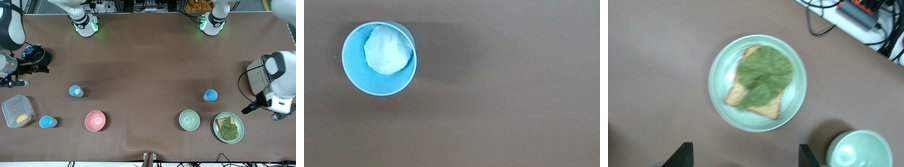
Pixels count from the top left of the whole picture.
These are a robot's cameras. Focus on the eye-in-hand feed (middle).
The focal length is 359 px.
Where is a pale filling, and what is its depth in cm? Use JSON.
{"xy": [379, 60], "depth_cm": 42.7}
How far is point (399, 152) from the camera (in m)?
0.493
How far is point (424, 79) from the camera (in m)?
0.454
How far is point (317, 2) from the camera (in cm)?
42.2
